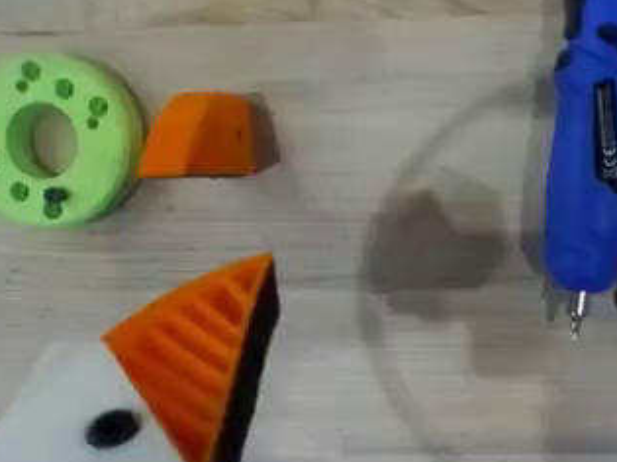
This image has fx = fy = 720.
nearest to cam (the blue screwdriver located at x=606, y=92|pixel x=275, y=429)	blue screwdriver located at x=606, y=92
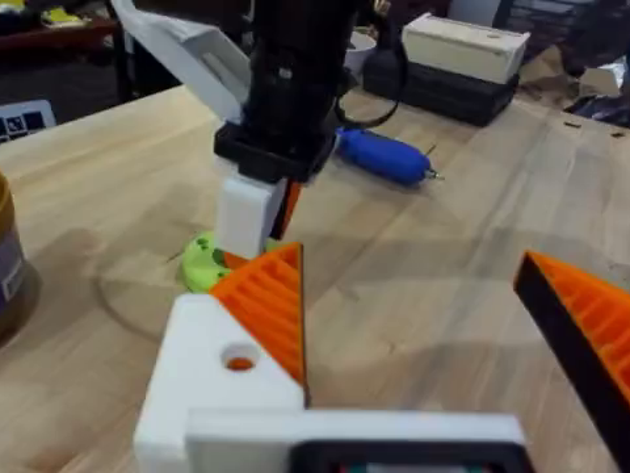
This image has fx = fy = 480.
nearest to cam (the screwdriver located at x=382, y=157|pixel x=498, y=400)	pixel x=498, y=400
